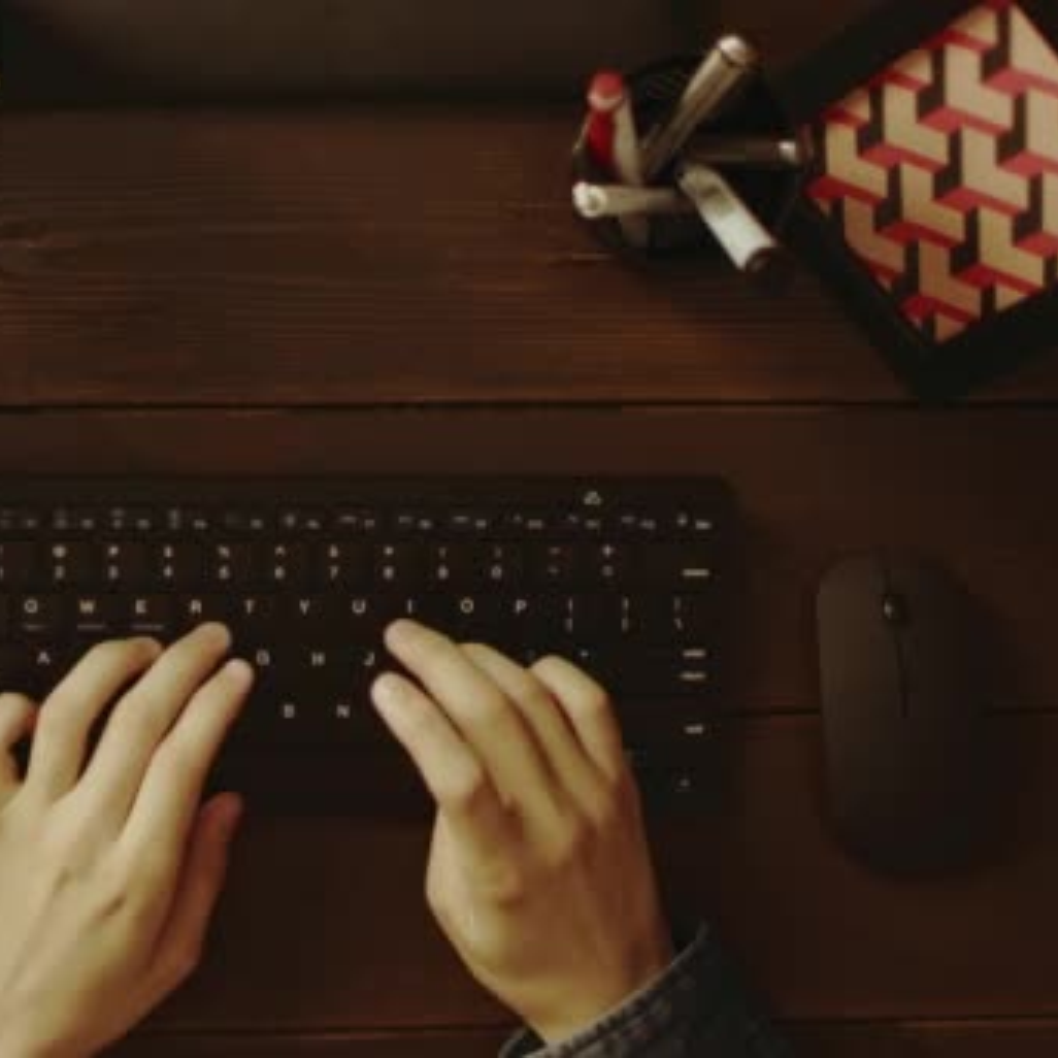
Q1. 16 centimetres: is the pen holder cup at pixel (744, 180) wider than that?
A1. no

Q2. depth from camera for the black rectangular object at pixel (332, 607)
Write numbers in words.
A2. seventy-four centimetres

Q3. what's the real distance the pen holder cup at pixel (744, 180) to the black rectangular object at pixel (332, 607)
Write numbers in words.
A3. twenty centimetres

